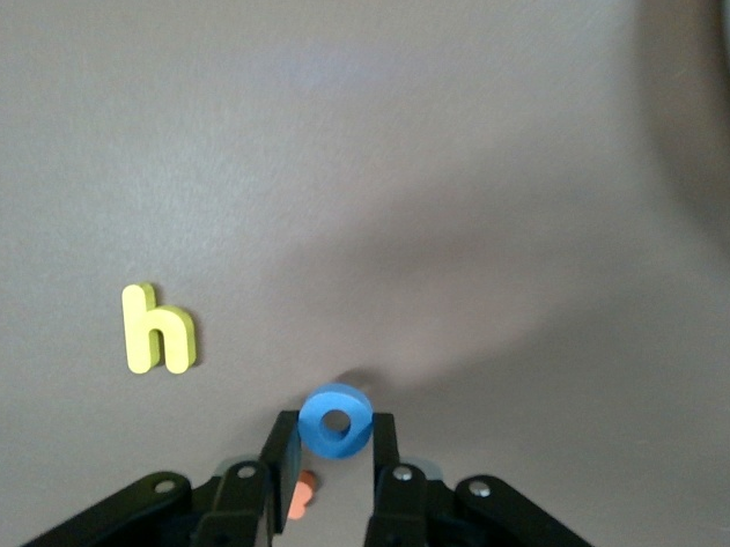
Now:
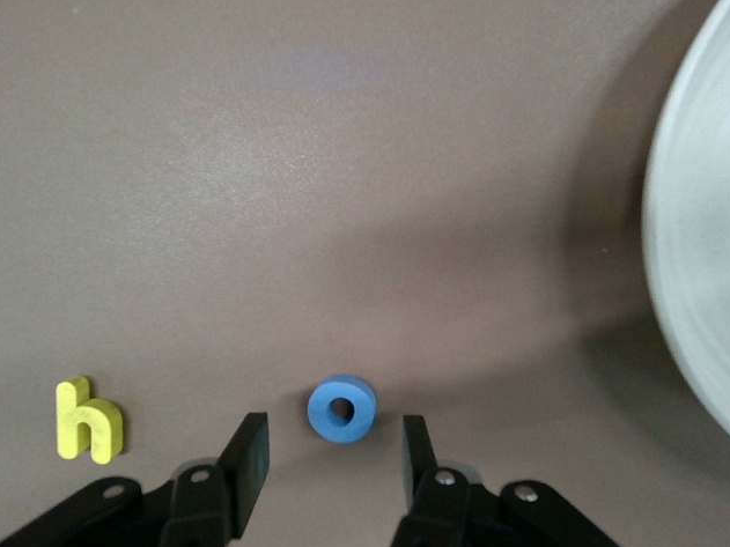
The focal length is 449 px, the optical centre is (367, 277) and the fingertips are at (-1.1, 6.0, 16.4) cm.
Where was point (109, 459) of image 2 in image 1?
[185, 368]
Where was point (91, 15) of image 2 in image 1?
out of view
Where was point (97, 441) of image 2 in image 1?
[172, 348]
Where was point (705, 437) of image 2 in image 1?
out of view
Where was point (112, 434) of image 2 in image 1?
[187, 338]
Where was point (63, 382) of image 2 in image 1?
[129, 285]
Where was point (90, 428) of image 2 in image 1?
[163, 335]
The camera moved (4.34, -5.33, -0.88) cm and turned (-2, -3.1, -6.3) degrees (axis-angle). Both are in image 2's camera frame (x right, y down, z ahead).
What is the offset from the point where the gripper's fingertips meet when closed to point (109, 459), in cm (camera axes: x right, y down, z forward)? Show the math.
In image 1: (185, 368)
Lens distortion: small
Corrected for the turn = (185, 368) rotated by (2, 3.1, 6.3) degrees = (206, 332)
Disparity in y = 332 - 459 = -127 px
Pixels from centre = 332 - 277 = 55 px
Depth = (focal length * move down - pixels from centre * move ahead) / disparity = (449 * (-5.33) - 55 * (-0.88)) / (-127) = (-2393.17 - (-48.4)) / (-127) = -2344.77 / (-127) = 18.5 cm
Right of the camera ≈ -10.8 cm
Down from the camera ≈ 7.6 cm
Offset = (right, down, depth) - fingertips = (-10.8, 7.6, 18.5) - (-1.1, 6.0, 16.4) = (-9.7, 1.6, 2.1) cm
Is that point where the fingertips would close? no
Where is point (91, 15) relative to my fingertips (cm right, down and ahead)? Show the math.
In image 1: out of view, so can't triangulate
Depth by eye ≈ 16.1 cm
Right of the camera = (x - centre x) * depth / focal length = (91 - 367) * 16.1 / 449 = -9.9 cm
Down from the camera = (y - centre y) * depth / focal length = (15 - 277) * 16.1 / 449 = -9.4 cm
Offset = (right, down, depth) - fingertips = (-9.9, -9.4, 16.1) - (-1.1, 6.0, 16.4) = (-8.8, -15.4, -0.3) cm
Is that point where the fingertips would close? no
